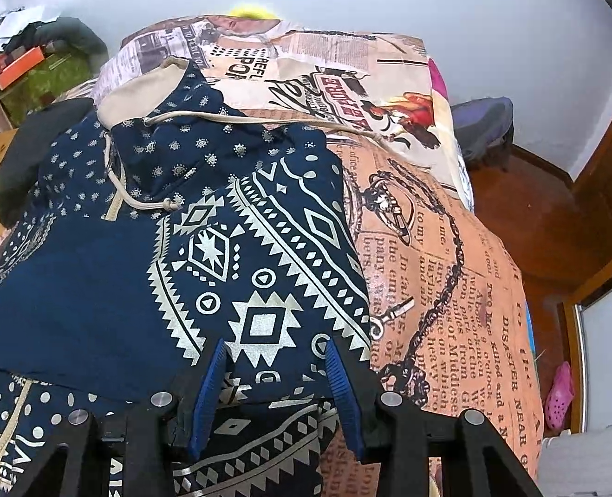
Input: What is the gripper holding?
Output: Nothing that I can see.
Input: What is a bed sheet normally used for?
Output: It covers a mattress so people can sleep on it comfortably.
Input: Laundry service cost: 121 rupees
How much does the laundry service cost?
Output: 121 rupees
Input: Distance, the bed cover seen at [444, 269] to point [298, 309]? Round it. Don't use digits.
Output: Twelve centimetres
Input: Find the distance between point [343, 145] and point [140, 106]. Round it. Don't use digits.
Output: Twenty-two centimetres
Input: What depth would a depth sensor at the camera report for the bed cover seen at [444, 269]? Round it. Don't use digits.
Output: Nineteen centimetres
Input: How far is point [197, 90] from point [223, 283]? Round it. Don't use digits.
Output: Twenty centimetres
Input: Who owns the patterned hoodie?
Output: I can't tell from the photo who owns it.
